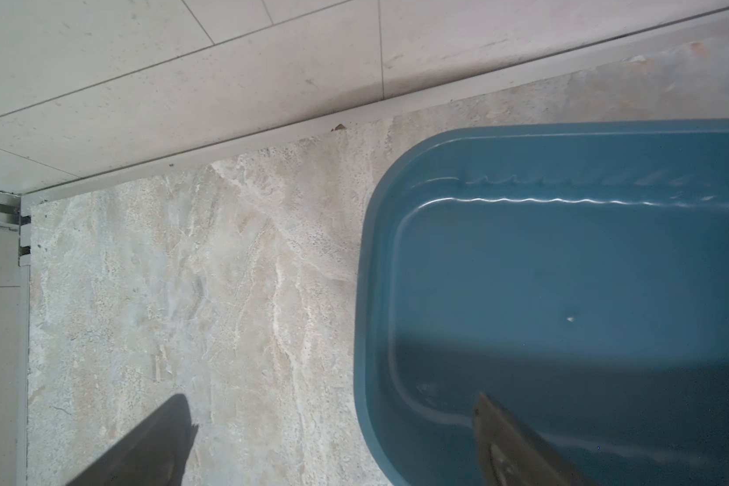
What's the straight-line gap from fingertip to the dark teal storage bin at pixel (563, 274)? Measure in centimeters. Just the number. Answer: 16.0
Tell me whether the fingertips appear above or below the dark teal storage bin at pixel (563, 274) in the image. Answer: below
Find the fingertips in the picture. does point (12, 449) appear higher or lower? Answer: lower
